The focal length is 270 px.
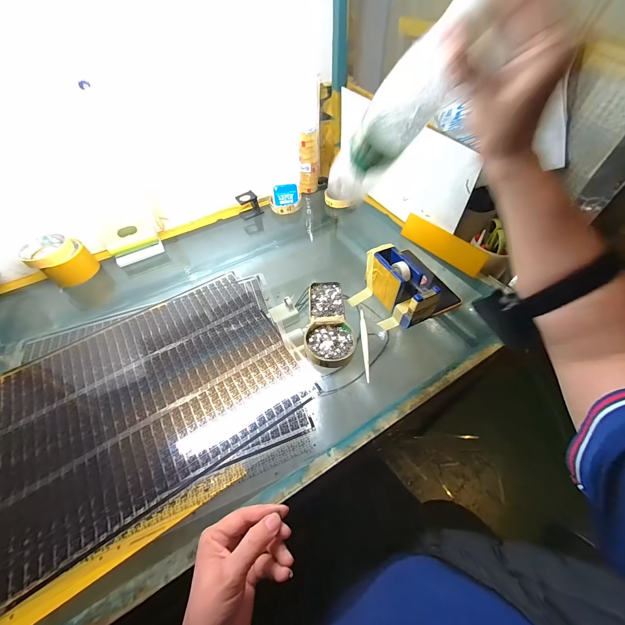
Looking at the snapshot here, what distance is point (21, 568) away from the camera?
0.297 metres

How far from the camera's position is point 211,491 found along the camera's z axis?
33.1 centimetres

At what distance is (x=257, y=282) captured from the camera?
552 mm

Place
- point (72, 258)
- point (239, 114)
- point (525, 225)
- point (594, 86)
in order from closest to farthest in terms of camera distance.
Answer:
1. point (525, 225)
2. point (594, 86)
3. point (72, 258)
4. point (239, 114)

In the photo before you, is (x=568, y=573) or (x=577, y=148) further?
(x=577, y=148)

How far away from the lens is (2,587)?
29.0 cm

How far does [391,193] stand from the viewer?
662 millimetres

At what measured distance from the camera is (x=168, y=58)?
588mm

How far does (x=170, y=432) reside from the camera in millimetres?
376

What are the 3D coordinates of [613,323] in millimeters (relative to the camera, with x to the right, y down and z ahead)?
(257, 10, 232)

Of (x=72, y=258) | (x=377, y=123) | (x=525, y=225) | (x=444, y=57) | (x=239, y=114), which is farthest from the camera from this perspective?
(x=239, y=114)

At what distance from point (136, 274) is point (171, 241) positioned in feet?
0.393

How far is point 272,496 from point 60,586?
232 millimetres

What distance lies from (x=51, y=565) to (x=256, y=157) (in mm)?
838

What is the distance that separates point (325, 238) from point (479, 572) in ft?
2.997

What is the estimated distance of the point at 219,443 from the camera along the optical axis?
0.362 m

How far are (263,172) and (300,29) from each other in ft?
0.991

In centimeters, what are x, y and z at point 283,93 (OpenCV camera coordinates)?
(-7.2, -53.8, 67.0)

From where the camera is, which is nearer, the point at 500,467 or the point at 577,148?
the point at 577,148

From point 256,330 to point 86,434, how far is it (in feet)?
0.911

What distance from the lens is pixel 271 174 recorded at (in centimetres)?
75.8

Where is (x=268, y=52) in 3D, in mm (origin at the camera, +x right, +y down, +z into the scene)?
(-101, -596, 624)

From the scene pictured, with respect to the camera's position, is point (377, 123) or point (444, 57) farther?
point (377, 123)
